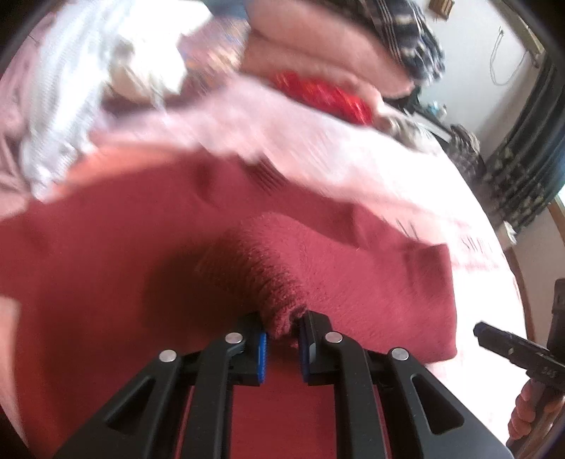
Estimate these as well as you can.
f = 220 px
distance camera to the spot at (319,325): 8.9 centimetres
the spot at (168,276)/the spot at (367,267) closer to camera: the spot at (168,276)
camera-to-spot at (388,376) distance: 6.1 centimetres
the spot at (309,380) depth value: 6.7 centimetres
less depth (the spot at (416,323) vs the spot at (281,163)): the spot at (416,323)
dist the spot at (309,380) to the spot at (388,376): 3.0 centimetres
